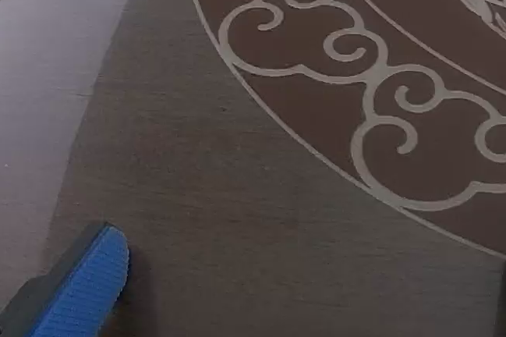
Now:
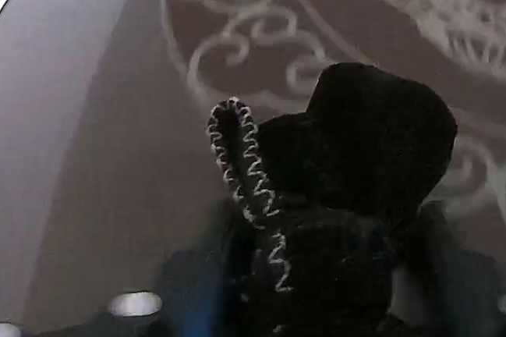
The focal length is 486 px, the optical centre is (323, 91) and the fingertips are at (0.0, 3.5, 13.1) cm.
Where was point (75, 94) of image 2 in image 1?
[93, 60]
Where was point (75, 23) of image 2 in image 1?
out of view
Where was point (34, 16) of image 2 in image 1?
out of view
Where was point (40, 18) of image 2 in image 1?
out of view
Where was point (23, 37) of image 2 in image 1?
[38, 0]
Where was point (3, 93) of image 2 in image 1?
[15, 57]
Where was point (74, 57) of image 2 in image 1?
[92, 22]
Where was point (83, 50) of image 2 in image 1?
[101, 15]
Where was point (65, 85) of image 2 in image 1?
[83, 51]
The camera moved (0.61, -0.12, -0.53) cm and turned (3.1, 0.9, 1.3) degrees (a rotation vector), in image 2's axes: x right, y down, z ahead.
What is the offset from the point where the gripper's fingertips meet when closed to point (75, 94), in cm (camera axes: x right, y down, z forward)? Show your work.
Match in image 1: (93, 60)
Lens distortion: too large to triangulate
Estimated depth ≈ 13.7 cm
Right of the camera ≈ -7.7 cm
Down from the camera ≈ 0.1 cm
Offset = (right, down, depth) − fingertips = (-7.7, 0.1, 13.7) − (0.0, 3.5, 13.1) = (-7.7, -3.4, 0.6) cm
Would closing now pinch that exact spot? no
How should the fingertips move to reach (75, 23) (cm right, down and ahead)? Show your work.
Match in image 1: out of view, so can't triangulate
Estimated depth ≈ 16.0 cm
Right of the camera ≈ -9.1 cm
Down from the camera ≈ -2.5 cm
Offset = (right, down, depth) − fingertips = (-9.1, -2.5, 16.0) − (0.0, 3.5, 13.1) = (-9.1, -6.0, 2.9) cm
Would closing now pinch that exact spot? no
